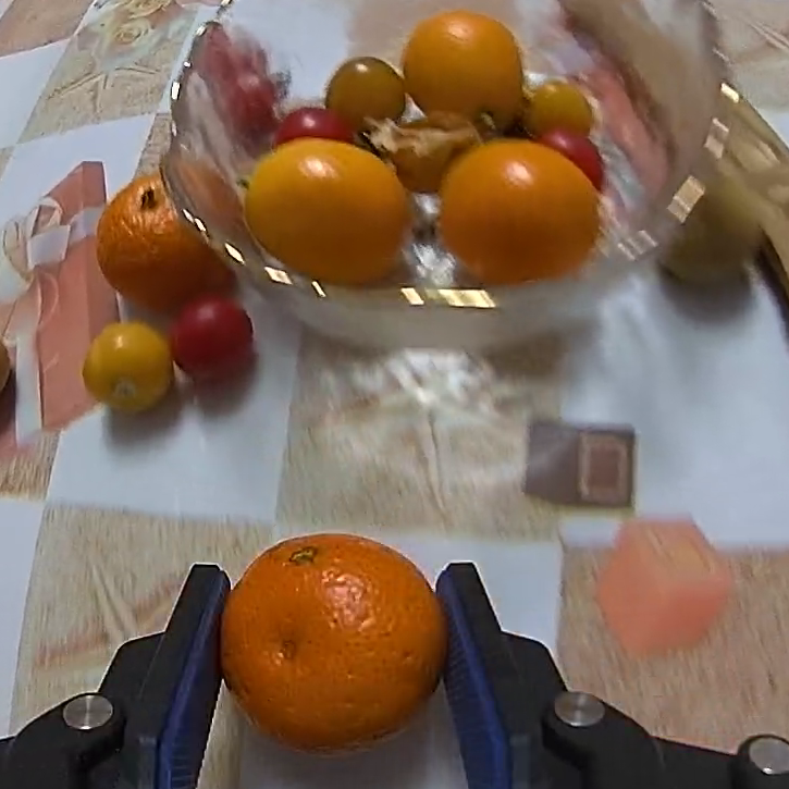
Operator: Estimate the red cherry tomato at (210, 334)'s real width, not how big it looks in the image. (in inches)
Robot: Approx. 0.8 in
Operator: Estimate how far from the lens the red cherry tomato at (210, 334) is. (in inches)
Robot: Approx. 6.0 in
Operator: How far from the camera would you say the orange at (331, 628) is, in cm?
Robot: Approx. 9.8 cm
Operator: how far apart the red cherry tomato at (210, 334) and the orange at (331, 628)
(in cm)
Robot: Approx. 8.0 cm
